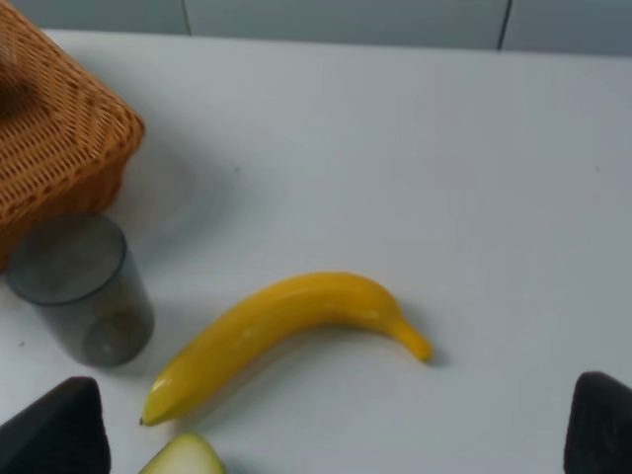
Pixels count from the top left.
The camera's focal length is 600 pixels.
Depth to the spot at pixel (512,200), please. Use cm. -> 52 cm
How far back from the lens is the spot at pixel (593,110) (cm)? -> 59 cm
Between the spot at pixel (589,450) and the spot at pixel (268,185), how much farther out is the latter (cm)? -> 43 cm
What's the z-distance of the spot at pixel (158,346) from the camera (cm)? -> 43 cm
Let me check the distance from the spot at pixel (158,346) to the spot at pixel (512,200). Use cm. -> 31 cm
